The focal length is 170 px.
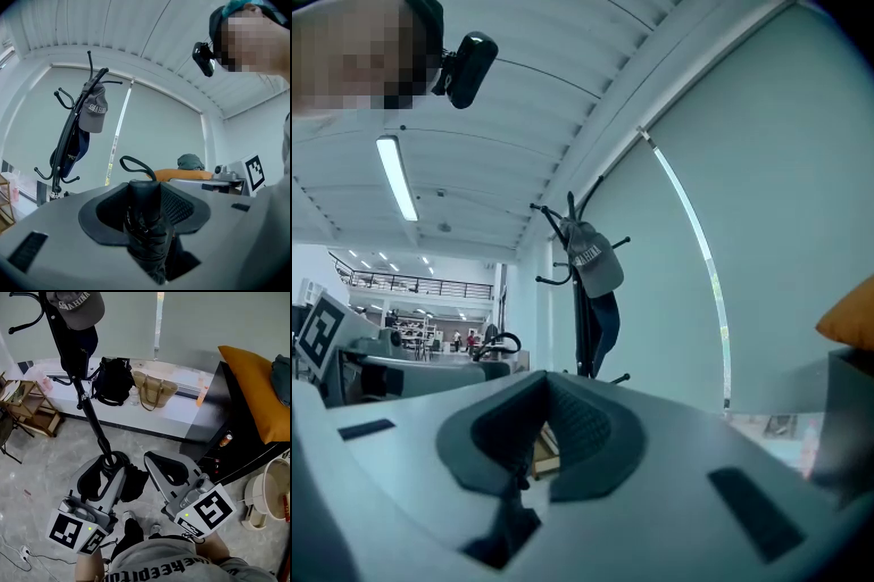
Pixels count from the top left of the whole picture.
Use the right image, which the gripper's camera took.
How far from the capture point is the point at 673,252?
92.9cm

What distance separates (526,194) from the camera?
1.939 m

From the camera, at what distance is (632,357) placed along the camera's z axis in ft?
3.562

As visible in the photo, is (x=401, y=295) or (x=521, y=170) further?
(x=401, y=295)

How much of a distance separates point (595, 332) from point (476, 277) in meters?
3.378

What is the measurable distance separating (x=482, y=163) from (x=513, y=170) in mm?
344

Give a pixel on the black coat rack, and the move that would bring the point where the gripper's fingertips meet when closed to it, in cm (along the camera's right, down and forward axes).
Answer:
[587,319], offset (3.9, 3.1, 41.1)

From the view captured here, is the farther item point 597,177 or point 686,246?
point 597,177

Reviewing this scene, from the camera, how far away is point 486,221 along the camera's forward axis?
2238 millimetres

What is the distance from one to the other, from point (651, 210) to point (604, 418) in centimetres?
122.5

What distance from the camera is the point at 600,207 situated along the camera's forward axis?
4.913ft

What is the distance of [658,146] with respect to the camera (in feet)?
3.168

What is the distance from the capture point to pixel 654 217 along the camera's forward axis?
1036 millimetres

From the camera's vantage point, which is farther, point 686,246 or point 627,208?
point 627,208

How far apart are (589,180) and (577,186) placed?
0.153 m

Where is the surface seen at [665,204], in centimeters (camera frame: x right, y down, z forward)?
(51.8, -51.7, 96.5)

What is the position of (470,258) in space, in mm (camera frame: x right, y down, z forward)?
(-2019, -597, 2636)

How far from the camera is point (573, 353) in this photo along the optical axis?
65.42 inches
